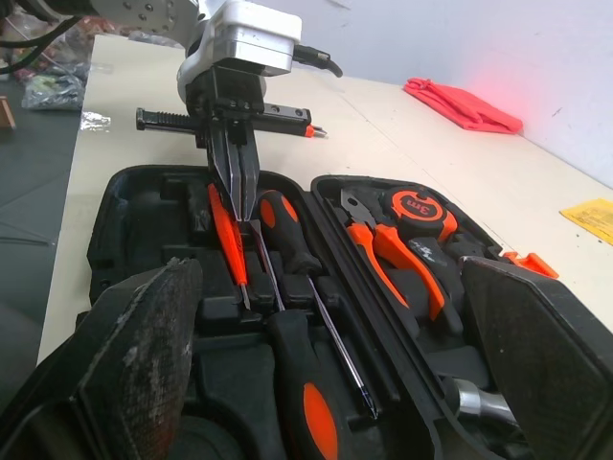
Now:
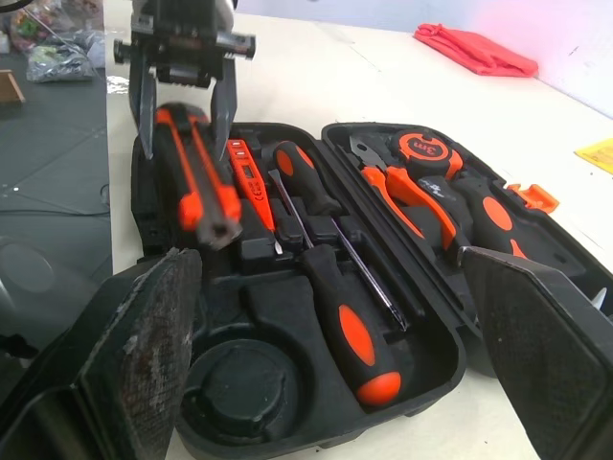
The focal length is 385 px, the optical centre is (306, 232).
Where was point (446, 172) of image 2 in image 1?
[439, 233]
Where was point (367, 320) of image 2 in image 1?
[332, 403]
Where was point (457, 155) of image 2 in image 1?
[452, 217]
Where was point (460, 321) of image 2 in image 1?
[439, 412]
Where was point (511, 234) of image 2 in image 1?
hidden
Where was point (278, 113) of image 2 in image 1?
[271, 160]
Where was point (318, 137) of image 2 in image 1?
[307, 188]
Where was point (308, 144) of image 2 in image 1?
[296, 195]
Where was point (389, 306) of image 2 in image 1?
[360, 386]
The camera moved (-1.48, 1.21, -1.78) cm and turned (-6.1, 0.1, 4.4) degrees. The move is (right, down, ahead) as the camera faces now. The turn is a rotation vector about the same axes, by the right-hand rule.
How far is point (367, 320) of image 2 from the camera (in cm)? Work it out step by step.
In image 1: (332, 403)
Lens distortion: small
Corrected for the turn = (332, 403) rotated by (6.1, -0.1, -4.4) degrees = (341, 354)
Shift in y = 354 - 320 = 34 px
Pixels from centre = 354 - 232 = 122 px
Depth = (focal length · move down - pixels from centre · move ahead) / shift = (385 · 1.21 - 122 · (-1.78)) / 34 = (465.85 - (-217.16)) / 34 = 683.01 / 34 = 20.1 cm
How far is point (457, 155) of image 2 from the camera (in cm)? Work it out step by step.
In image 1: (452, 217)
Lens distortion: small
Corrected for the turn = (452, 217) rotated by (6.1, -0.1, -4.4) degrees = (450, 164)
Shift in y = 164 - 155 = 9 px, too small to triangulate
Depth by eye ≈ 34.6 cm
